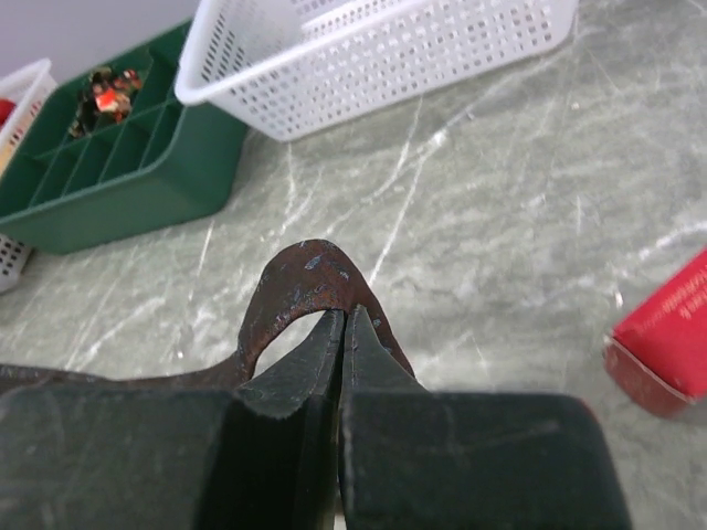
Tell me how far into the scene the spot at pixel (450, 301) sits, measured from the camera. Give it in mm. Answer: Looking through the camera, the spot at pixel (450, 301) is about 285 millimetres away.
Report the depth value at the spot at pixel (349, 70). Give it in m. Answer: Measured from the camera, the spot at pixel (349, 70) is 0.338 metres away.
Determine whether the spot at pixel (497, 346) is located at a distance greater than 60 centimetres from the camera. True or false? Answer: False
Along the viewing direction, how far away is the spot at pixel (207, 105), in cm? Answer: The range from the camera to the spot at pixel (207, 105) is 41.3 centimetres.
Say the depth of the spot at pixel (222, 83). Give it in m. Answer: The camera is separated from the spot at pixel (222, 83) by 0.336 metres.
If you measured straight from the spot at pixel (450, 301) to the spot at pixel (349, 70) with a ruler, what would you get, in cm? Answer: The real-world distance between the spot at pixel (450, 301) and the spot at pixel (349, 70) is approximately 19.6 centimetres.
